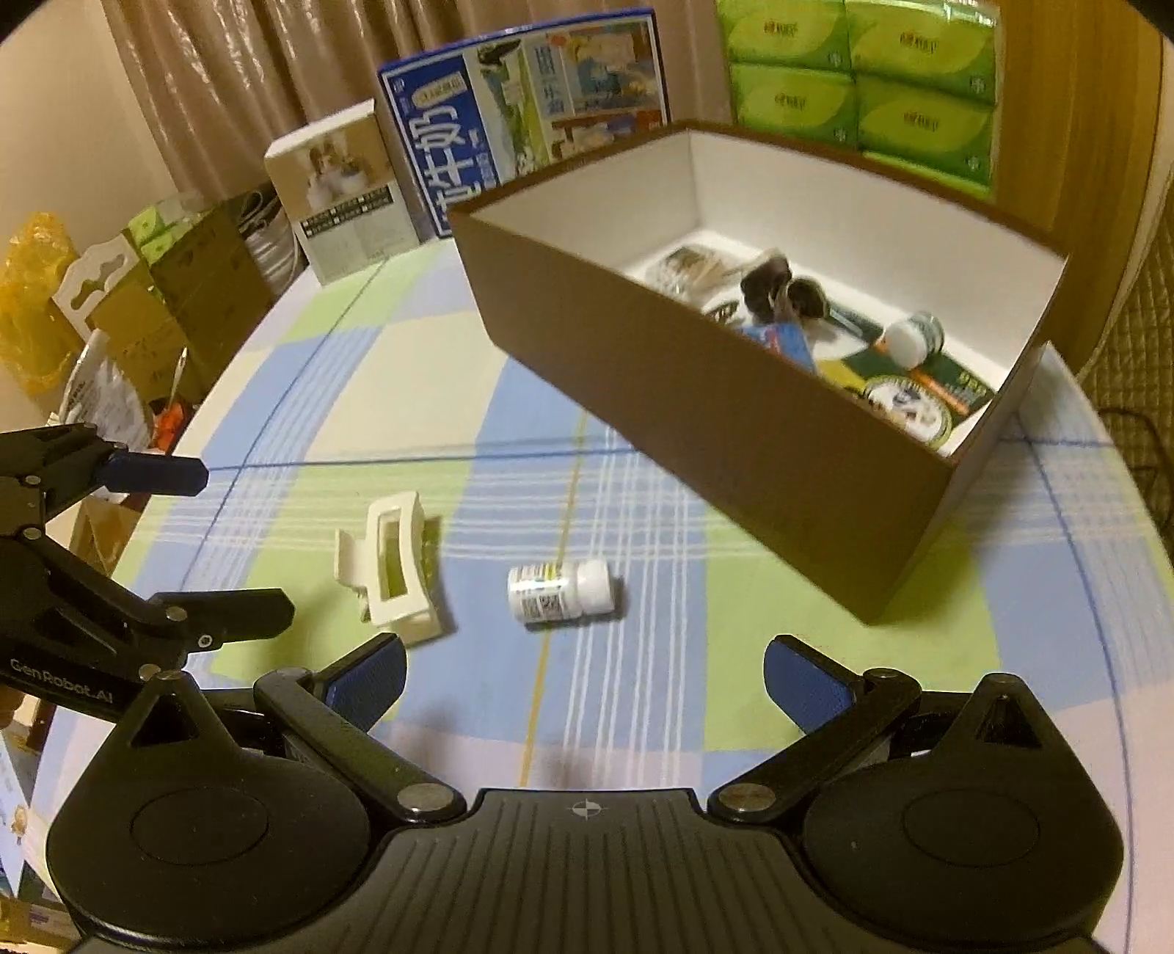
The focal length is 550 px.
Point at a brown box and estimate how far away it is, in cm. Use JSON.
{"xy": [800, 461], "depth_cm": 20.2}
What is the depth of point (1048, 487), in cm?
24.7
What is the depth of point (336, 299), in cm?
54.2
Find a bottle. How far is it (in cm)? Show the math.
Pixel: (572, 588)
Edges: (508, 597), (611, 585)
Span in the image = √((611 - 508)² + (597 - 585)²) = 104 px
Physical span ≈ 4.8 cm
Depth = focal length × physical span / span in the image = 550 × 4.8 / 104 = 25.4 cm
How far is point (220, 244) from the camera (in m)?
1.030
